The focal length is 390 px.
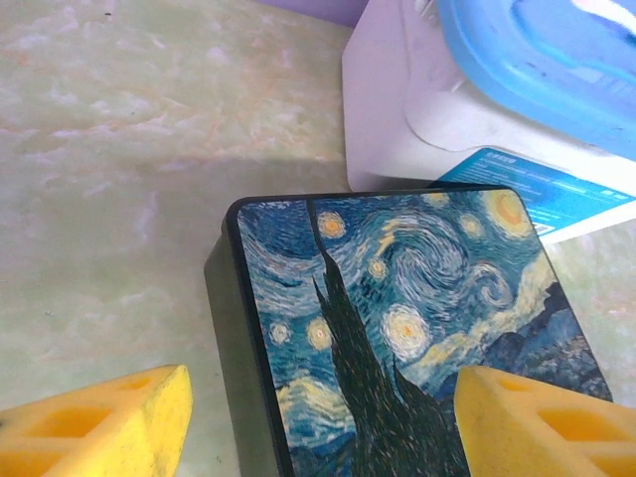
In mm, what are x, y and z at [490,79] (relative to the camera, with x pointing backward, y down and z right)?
(-196, -80, 87)

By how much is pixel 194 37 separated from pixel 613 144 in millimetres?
335

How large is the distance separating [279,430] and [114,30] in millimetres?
330

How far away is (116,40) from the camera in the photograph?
0.314 meters

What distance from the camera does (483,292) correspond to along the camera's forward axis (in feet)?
0.836

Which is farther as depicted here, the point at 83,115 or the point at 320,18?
the point at 320,18

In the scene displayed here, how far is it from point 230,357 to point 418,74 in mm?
210

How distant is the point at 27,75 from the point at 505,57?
309 millimetres

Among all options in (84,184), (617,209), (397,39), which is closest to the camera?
(84,184)

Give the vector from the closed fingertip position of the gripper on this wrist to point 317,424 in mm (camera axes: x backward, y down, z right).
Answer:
(-84, 56, -1)

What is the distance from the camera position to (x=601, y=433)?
2.62 inches

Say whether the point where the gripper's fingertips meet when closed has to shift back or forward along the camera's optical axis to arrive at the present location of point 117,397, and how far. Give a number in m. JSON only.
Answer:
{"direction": "back", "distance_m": 0.022}

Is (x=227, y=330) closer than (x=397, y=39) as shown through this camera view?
Yes

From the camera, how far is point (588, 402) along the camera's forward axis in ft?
0.232

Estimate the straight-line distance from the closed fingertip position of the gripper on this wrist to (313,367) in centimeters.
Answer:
9.9

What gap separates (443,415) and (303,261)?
11.2cm

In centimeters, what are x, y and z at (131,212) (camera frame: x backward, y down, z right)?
(-26.5, -1.8, -12.7)

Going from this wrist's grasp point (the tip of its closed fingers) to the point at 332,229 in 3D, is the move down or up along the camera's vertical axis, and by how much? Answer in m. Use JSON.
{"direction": "up", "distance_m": 0.035}

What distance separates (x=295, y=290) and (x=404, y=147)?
13.9 cm

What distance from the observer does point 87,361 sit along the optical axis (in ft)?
0.729

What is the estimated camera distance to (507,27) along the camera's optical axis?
20.3 centimetres

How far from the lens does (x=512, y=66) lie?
0.193 metres

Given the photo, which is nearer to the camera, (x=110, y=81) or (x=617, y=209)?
(x=110, y=81)

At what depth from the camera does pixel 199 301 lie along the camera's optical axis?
10.28 inches

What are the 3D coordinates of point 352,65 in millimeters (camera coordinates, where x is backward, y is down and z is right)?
(-373, -166, 33)

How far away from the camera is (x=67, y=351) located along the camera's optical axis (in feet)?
0.722

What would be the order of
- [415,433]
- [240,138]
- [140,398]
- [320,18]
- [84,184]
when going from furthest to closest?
[320,18]
[240,138]
[84,184]
[415,433]
[140,398]
